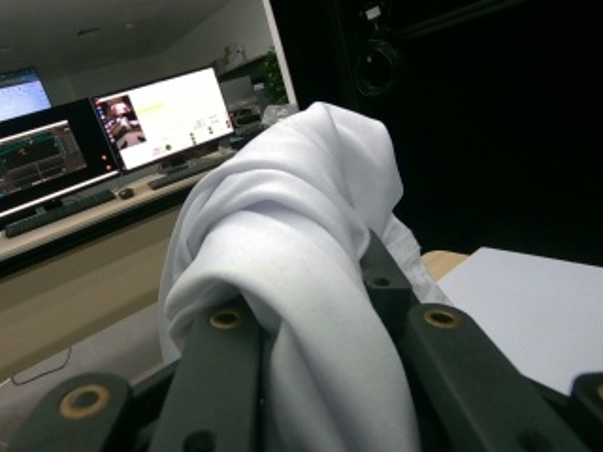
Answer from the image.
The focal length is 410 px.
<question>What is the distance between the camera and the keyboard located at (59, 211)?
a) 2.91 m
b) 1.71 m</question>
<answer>b</answer>
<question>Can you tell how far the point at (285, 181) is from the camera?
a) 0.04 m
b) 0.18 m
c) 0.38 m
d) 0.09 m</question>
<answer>d</answer>
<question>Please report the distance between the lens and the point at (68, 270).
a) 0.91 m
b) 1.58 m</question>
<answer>b</answer>
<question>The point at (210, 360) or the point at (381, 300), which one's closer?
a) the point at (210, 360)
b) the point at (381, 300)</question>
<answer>a</answer>
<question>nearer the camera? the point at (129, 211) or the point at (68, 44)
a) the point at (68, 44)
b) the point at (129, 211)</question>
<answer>b</answer>
